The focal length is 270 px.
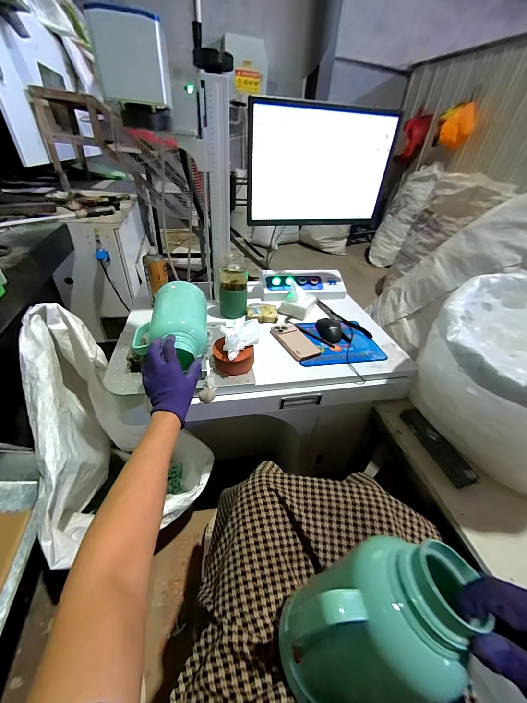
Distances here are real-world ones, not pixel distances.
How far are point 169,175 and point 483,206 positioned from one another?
1804mm

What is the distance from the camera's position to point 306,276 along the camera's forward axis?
0.979m

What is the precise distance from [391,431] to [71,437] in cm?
85.3

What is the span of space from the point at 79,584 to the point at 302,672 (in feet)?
0.896

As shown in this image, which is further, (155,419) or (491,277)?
(491,277)

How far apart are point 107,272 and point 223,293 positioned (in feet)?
2.432

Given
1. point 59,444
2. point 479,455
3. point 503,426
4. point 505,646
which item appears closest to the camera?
point 505,646

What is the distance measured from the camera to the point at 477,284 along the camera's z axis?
57.5 centimetres

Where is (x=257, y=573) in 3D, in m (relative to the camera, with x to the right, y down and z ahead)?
(-0.010, 0.347, 0.422)

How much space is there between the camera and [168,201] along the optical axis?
5.293 ft

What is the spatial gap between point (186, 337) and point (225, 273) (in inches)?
11.51

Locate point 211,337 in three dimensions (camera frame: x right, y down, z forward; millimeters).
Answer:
(-141, -37, 728)

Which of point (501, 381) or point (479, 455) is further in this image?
point (479, 455)

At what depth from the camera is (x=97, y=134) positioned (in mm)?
1434

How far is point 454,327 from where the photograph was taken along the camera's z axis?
50.5cm

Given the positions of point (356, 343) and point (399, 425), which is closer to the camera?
point (399, 425)

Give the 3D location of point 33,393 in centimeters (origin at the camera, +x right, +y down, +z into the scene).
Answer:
(-59.7, 10.8, 69.9)

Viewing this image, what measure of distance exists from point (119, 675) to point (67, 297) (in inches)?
55.94

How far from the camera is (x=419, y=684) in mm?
239

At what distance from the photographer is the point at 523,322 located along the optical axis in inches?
20.58

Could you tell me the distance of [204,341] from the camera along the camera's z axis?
0.605 meters

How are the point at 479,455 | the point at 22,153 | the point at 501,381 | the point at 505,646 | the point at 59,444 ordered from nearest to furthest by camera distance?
the point at 505,646 < the point at 501,381 < the point at 479,455 < the point at 59,444 < the point at 22,153

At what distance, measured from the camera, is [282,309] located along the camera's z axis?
873 millimetres
